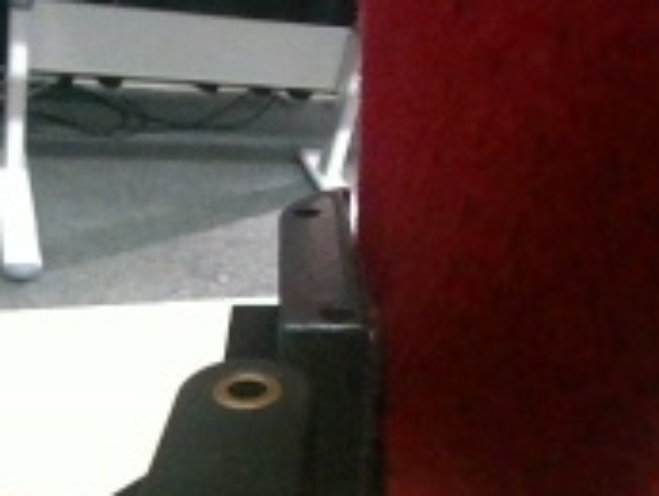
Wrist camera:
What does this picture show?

It shows dark gripper parts next to a large red surface, with a desk's pale legs and some cables in the background.

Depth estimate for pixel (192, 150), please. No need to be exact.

2.0 m or so.

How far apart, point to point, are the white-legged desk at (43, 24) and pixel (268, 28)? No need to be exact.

Roughly 0.5 m in a straight line.

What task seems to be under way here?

Unclear; perhaps handling something red

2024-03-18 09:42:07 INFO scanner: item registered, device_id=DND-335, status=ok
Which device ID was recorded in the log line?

DND-335

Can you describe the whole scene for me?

A plain red surface fills the right side of the view, with dark gripper parts beside it at the bottom. Behind them are a white surface, a grey floor and a desk with pale legs. Dark cables hang or lie beneath the desk.

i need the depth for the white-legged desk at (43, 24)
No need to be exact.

Approximately 1.6 m.

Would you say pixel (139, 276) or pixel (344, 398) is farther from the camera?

The more distant is pixel (139, 276).

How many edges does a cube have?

A cube has twelve edges.

